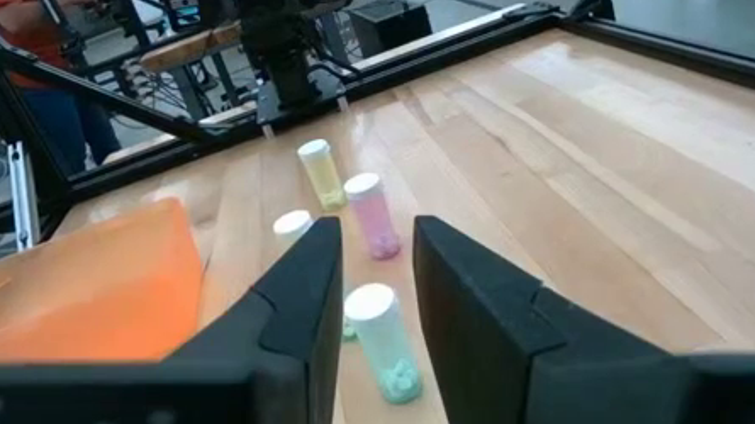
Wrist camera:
**Compute the distance along the gripper's forward axis from the finger tips to the white cap at [363, 182]. Tell me briefly.**
Roughly 26.6 cm ahead of the tips.

